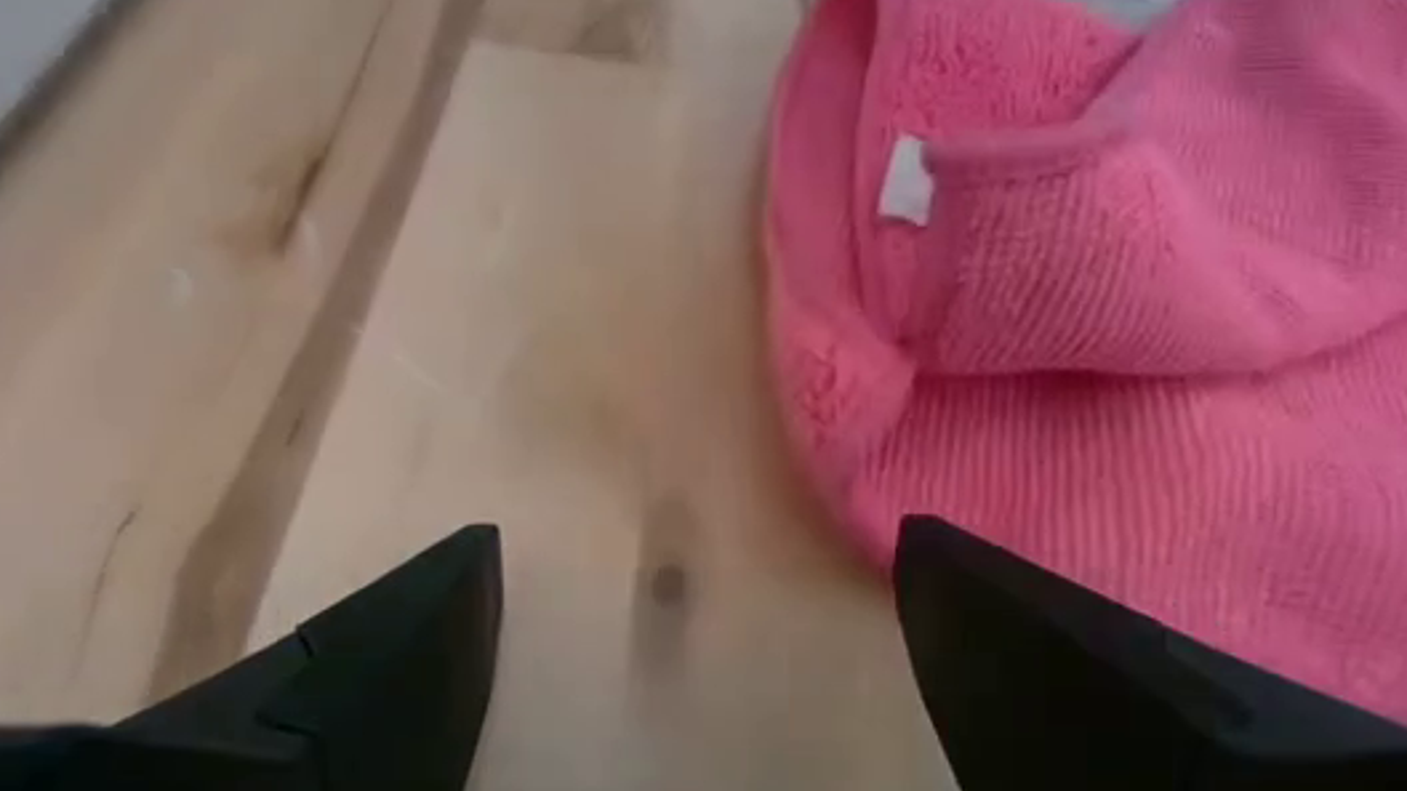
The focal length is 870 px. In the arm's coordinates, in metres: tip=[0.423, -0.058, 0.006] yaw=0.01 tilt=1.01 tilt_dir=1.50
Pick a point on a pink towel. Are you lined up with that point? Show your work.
Pink towel: pixel (1131, 366)
Going straight down, the gripper lands at: (696, 591)
Gap right in the picture ≈ 0.056 m
Gap up in the picture ≈ 0.024 m
Picture right, in the arm's axes = (cos(yaw), sin(yaw)) = (cos(0.01), sin(0.01)) = (1.000, 0.010)
Picture up, in the arm's axes = (-sin(yaw), cos(yaw)) = (-0.010, 1.000)
Move = gap right × picture right + gap up × picture up = 0.056 × (1.000, 0.010) + 0.024 × (-0.010, 1.000) = (0.056, 0.025) m
Goal = tip + move = (0.423, -0.058) + (0.056, 0.025) = (0.479, -0.033) m
Distance to move = √(0.056² + 0.025²) = 0.061 m
Lined up (within 0.02 m)? 0.061 ≥ 0.02, so no
